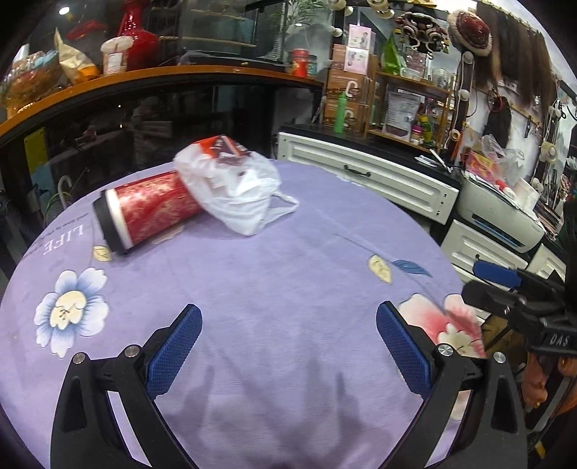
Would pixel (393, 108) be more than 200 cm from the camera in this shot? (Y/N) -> N
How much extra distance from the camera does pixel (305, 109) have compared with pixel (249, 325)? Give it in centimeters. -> About 100.8 cm
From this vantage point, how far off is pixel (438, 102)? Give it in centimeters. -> About 69.2 cm
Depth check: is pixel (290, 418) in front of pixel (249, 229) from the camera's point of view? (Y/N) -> Y
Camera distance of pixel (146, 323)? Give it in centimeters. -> About 16.9 cm
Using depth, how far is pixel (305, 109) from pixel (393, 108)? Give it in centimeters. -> About 59.8 cm
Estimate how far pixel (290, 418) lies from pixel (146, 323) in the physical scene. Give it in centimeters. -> About 15.2 cm
